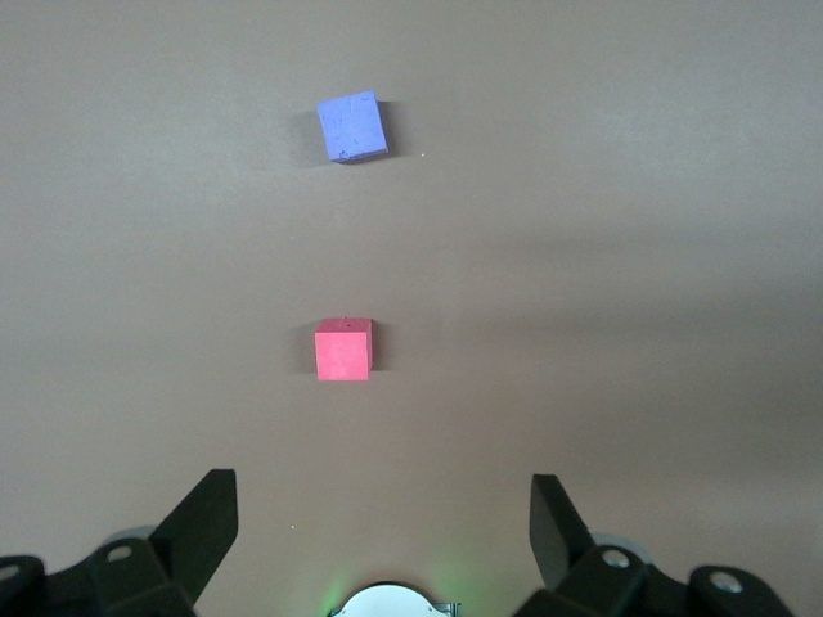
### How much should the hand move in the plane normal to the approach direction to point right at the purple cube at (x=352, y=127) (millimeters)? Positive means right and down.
-55, -224

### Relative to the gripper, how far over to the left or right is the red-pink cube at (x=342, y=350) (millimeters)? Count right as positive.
-74

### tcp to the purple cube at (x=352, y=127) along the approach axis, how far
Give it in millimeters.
373

